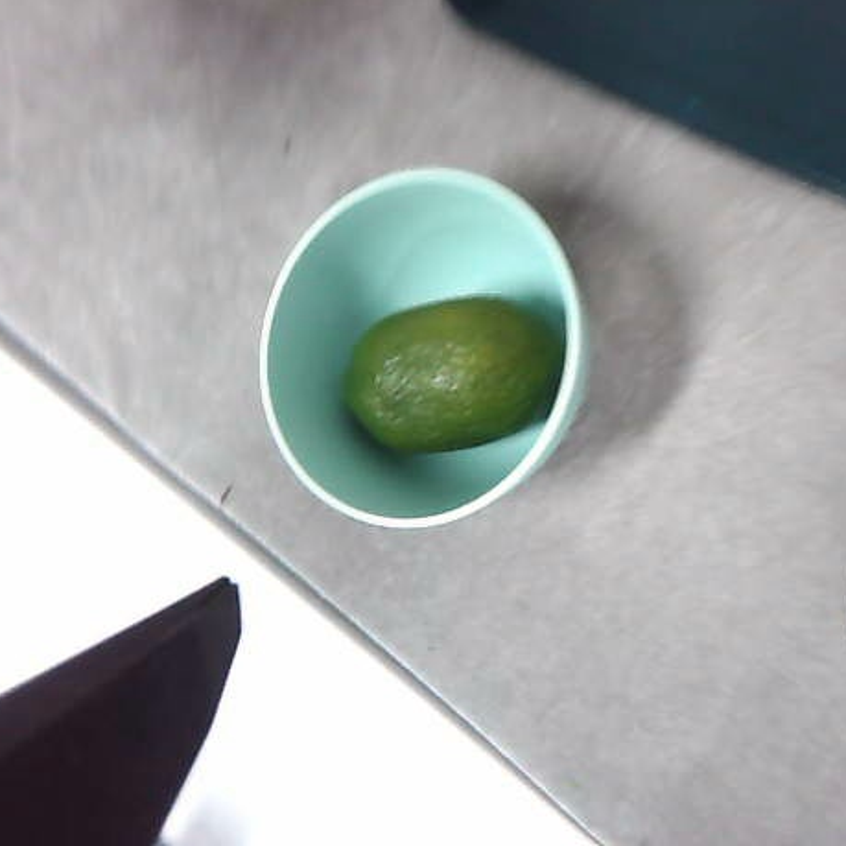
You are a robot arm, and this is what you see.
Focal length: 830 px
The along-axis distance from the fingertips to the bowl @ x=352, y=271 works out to 8.4 inches.
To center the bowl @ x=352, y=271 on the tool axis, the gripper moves 2.9 inches to the left and 0.1 inches up.
